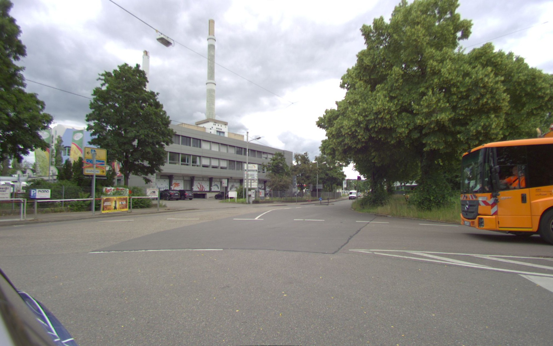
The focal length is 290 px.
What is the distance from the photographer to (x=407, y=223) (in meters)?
13.3

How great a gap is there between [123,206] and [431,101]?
17.9m

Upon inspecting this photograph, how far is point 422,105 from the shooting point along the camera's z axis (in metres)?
14.9

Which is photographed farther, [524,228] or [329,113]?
[329,113]

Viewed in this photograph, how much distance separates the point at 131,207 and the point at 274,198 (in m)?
27.8

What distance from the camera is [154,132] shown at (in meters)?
23.6

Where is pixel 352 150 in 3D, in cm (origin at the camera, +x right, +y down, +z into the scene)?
(527, -138, 1897)

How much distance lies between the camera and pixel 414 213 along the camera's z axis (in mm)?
16581

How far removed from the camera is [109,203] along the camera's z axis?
1632 cm

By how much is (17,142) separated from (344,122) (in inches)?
803

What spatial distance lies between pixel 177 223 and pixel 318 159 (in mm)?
68412

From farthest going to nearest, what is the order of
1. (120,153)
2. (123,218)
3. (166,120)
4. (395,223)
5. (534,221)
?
(166,120) → (120,153) → (123,218) → (395,223) → (534,221)

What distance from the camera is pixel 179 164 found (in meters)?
50.5

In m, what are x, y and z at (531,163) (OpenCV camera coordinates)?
(7.25, -0.25, 8.04)

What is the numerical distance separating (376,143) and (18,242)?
744 inches

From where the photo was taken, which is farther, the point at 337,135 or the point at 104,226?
the point at 337,135

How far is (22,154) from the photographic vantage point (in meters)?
18.1

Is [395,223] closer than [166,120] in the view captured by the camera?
Yes

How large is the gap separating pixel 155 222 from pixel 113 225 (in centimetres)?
165

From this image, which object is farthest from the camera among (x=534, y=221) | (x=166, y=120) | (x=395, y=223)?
(x=166, y=120)

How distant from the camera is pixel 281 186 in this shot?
4804 centimetres

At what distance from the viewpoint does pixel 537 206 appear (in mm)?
7668

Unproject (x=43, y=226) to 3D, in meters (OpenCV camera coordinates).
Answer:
(-9.48, 2.20, 11.92)
